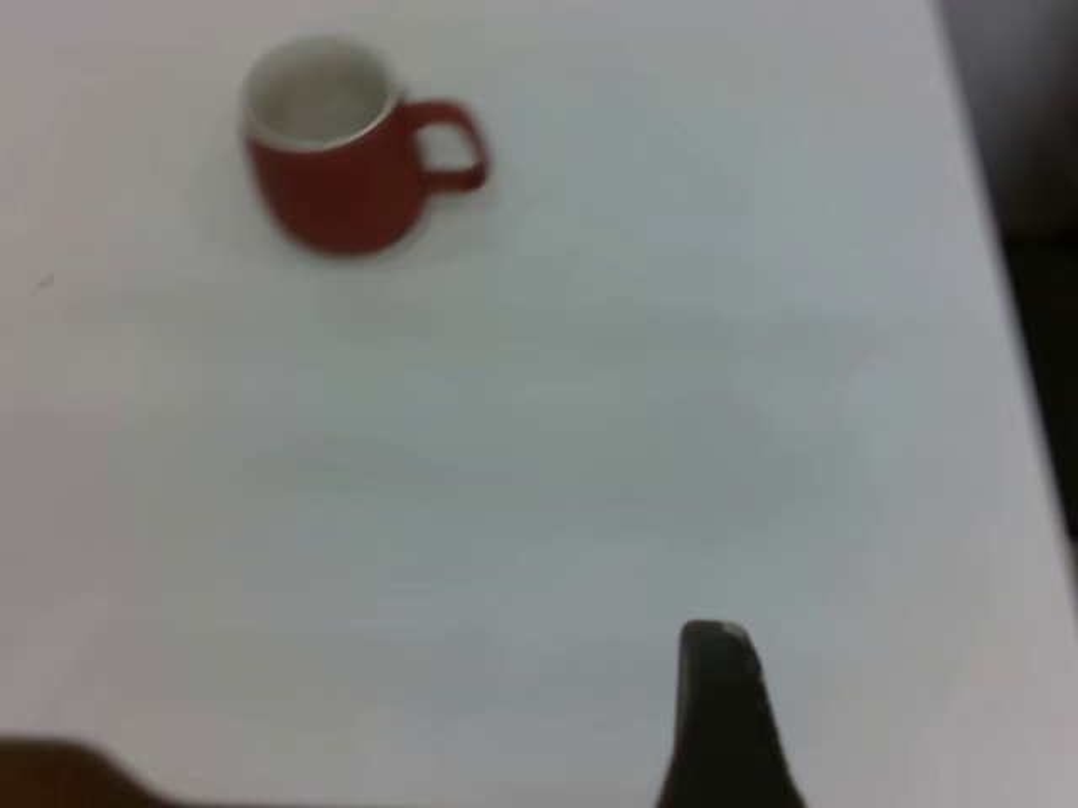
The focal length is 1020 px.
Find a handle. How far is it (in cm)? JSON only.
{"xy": [425, 113], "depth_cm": 54.0}
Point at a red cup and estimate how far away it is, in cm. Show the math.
Position in the image: (330, 125)
Edge pixels: (293, 43), (411, 225)
Size in the image = √((411 - 293)² + (225 - 43)²) = 217 px
Real size ≈ 11.1 cm
Distance from the camera = focal length × real size / size in the image = 1020 × 11.1 / 217 = 52.2 cm
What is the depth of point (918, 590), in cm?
47.8
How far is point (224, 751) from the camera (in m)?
0.451
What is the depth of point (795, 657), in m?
0.465
